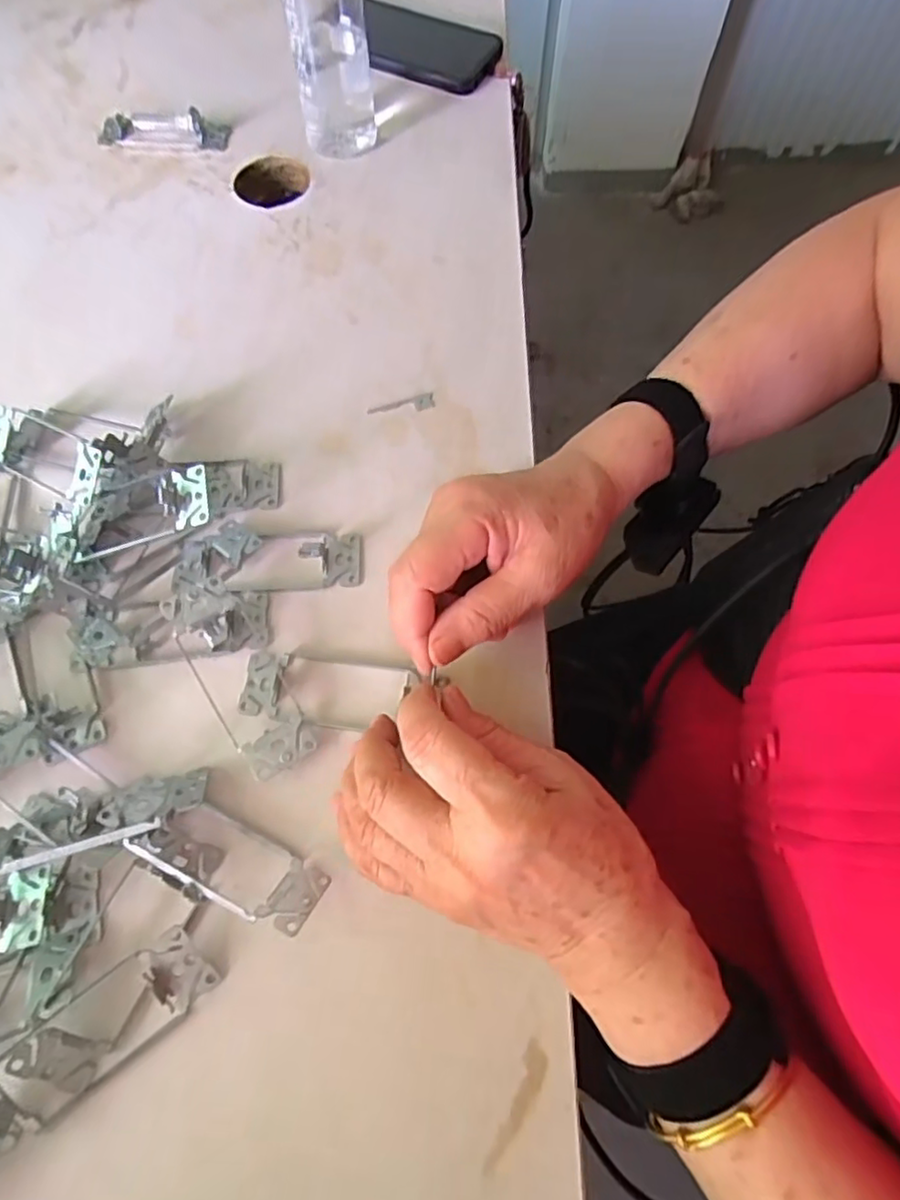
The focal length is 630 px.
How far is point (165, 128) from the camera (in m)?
0.50
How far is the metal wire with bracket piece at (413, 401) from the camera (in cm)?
40.8
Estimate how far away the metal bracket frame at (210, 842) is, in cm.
29.4
